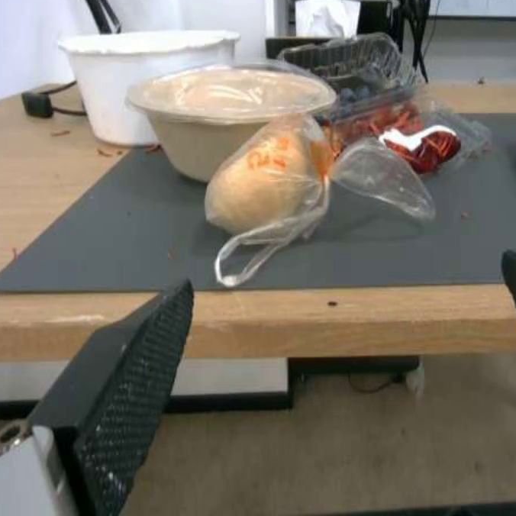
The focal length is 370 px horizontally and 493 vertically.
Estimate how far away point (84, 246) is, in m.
0.291
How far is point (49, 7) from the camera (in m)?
0.753
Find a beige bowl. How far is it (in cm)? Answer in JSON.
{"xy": [201, 133], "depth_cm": 32.9}
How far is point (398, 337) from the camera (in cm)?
23.2
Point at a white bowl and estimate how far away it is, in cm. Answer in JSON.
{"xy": [107, 62], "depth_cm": 42.0}
